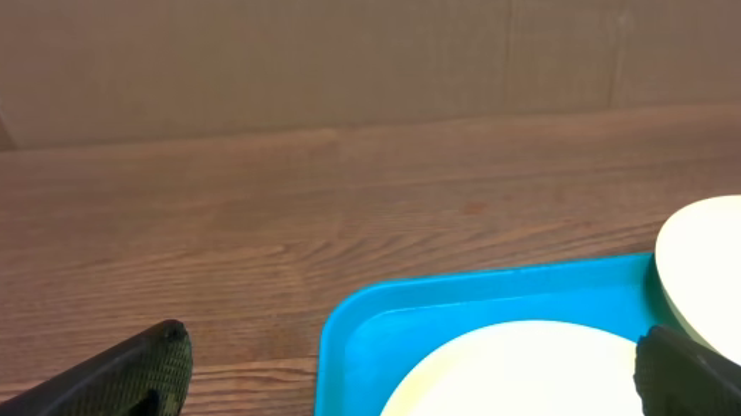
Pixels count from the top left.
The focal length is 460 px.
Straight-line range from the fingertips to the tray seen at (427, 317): 23 centimetres.
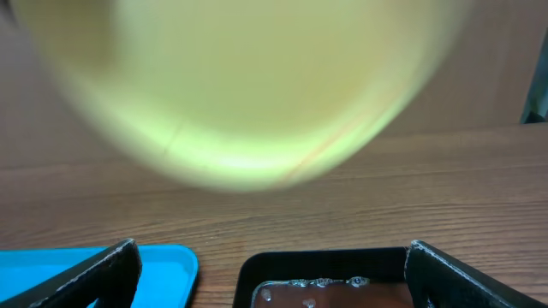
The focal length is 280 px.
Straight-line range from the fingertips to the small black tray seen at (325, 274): 21 centimetres.
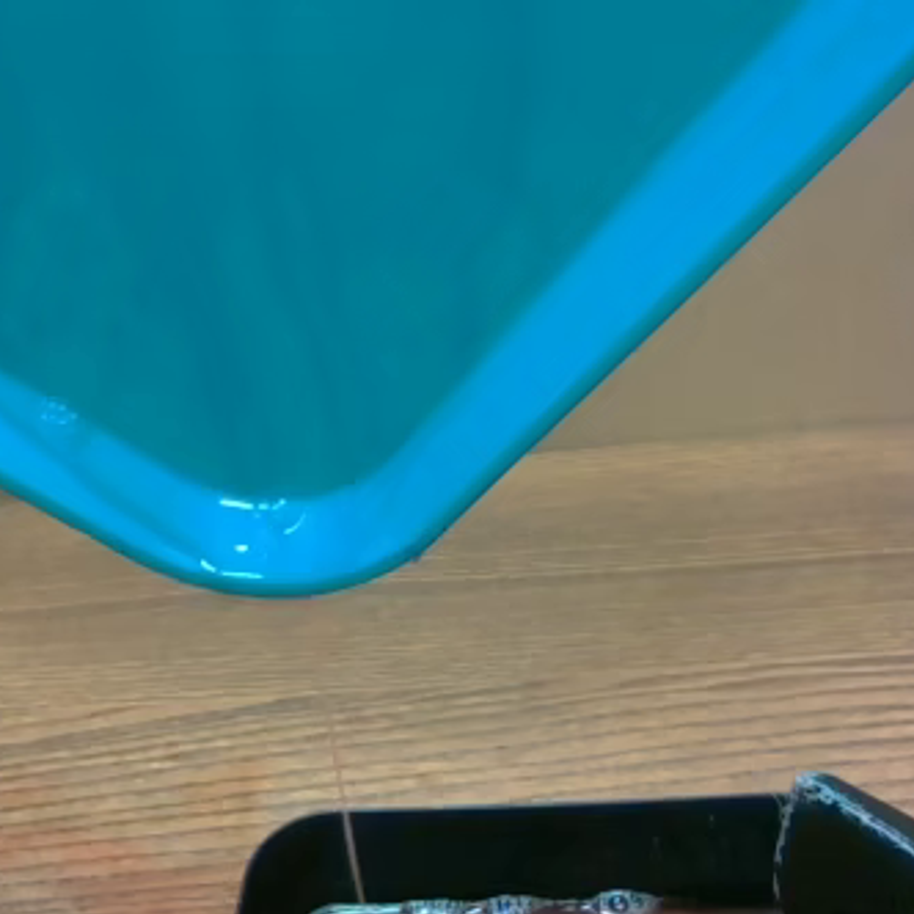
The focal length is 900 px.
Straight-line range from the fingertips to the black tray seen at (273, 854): 19 centimetres.
